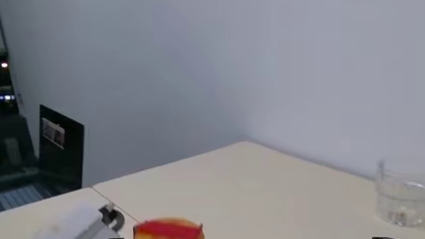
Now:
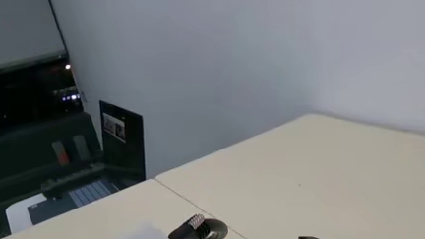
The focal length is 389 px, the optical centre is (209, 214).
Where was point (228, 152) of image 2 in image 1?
[166, 169]
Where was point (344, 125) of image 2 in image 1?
[274, 154]
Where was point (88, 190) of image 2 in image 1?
[18, 194]
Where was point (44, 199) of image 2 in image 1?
out of view
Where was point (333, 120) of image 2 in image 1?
[264, 149]
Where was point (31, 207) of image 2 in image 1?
out of view
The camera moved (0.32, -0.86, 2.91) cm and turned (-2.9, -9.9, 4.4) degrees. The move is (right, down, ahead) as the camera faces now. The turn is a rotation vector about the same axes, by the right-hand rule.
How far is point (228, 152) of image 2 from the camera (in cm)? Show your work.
Match in image 1: (166, 169)
Lens distortion: small
With the camera's turn undone = (166, 169) rotated by (2.9, 9.9, -4.4) degrees = (229, 150)
Parallax in y = 150 - 152 = -2 px, too small to triangulate
Depth ≈ 73.5 cm
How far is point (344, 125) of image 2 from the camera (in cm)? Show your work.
Match in image 1: (274, 154)
Lens distortion: small
With the camera's turn undone = (274, 154) rotated by (2.9, 9.9, -4.4) degrees = (341, 123)
Parallax in x = 341 - 344 = -3 px, too small to triangulate
Depth ≈ 75.4 cm
